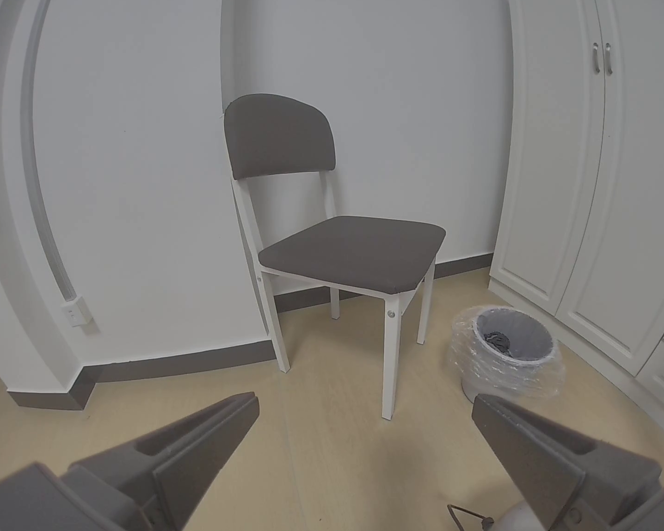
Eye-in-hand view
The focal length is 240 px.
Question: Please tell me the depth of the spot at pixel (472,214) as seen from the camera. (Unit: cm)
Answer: That's 110.2 centimeters.

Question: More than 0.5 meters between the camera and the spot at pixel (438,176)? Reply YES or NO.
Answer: YES

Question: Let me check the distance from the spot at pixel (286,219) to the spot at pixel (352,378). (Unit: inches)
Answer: Roughly 24.4 inches in a straight line.

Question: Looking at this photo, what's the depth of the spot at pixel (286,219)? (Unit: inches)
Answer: It's about 35.9 inches away.

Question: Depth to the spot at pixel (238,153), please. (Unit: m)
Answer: 0.468 meters.

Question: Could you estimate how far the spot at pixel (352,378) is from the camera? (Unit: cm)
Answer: Maybe 70.5 centimeters.

